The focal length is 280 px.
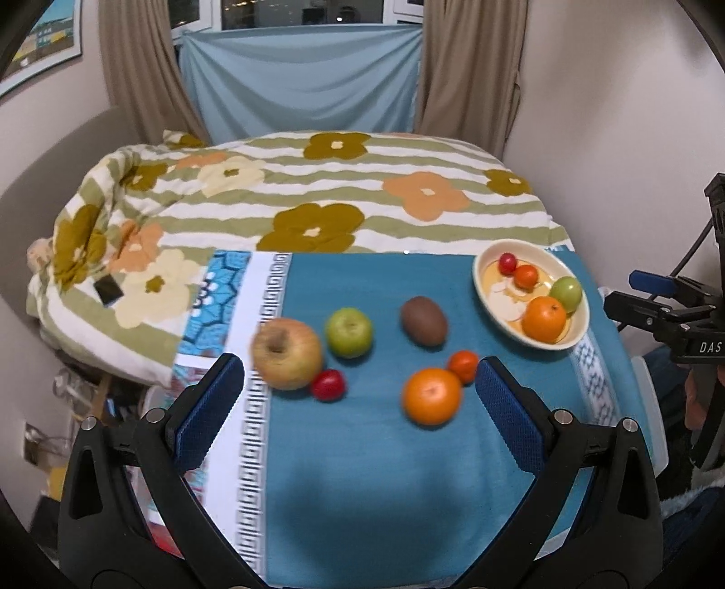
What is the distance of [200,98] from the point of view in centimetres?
113.1

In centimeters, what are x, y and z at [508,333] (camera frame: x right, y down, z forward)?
(18.1, 6.8, 30.3)

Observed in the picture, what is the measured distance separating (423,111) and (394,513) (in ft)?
5.178

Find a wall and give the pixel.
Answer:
(612,113)

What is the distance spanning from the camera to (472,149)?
118.3 centimetres

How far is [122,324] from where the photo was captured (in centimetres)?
48.3

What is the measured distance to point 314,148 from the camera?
41.76 inches

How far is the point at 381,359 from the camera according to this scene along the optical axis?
304 mm

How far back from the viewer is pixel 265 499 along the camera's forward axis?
0.629 ft

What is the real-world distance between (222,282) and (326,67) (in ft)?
4.427

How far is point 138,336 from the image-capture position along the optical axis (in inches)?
18.73

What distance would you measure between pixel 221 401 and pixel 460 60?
151.5cm

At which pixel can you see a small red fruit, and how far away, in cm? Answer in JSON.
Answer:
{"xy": [329, 384], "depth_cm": 25.8}

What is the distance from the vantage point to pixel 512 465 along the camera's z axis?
215 millimetres

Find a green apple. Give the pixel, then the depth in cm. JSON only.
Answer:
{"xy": [349, 332], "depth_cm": 27.7}

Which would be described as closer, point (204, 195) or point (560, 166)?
point (204, 195)

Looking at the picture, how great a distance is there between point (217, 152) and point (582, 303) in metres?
1.326

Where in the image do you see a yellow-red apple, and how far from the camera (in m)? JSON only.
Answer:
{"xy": [287, 354], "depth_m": 0.242}

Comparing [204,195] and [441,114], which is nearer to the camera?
[204,195]

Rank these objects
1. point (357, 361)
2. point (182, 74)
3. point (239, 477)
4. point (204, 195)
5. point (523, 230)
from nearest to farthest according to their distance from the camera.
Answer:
point (239, 477) < point (357, 361) < point (523, 230) < point (204, 195) < point (182, 74)

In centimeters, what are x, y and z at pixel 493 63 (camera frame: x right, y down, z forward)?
(68.4, -109.7, 98.6)

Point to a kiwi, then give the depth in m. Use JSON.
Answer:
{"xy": [424, 321], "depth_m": 0.301}

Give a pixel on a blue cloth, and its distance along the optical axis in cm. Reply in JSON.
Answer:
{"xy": [363, 476], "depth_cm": 21.7}
